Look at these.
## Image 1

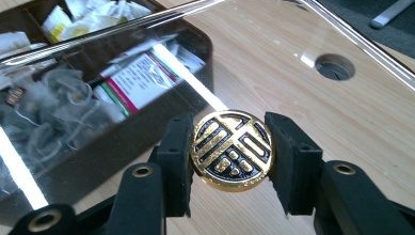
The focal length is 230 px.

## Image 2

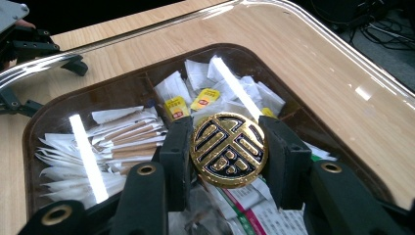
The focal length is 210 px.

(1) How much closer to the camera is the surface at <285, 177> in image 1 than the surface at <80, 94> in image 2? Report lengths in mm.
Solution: 146
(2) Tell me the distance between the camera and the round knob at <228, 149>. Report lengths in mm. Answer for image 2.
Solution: 88
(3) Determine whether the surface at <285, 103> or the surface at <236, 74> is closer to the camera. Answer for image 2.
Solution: surface at <285, 103>
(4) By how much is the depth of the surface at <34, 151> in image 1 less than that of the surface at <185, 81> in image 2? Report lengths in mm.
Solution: 65
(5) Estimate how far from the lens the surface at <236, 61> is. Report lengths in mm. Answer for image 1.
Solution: 312
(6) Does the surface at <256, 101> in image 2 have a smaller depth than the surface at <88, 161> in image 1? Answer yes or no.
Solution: no
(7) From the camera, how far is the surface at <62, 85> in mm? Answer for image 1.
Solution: 223
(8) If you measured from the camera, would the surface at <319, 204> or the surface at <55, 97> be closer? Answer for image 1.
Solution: surface at <319, 204>
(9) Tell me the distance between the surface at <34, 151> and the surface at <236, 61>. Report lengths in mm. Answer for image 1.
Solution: 242
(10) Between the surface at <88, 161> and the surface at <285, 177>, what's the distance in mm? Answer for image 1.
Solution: 169
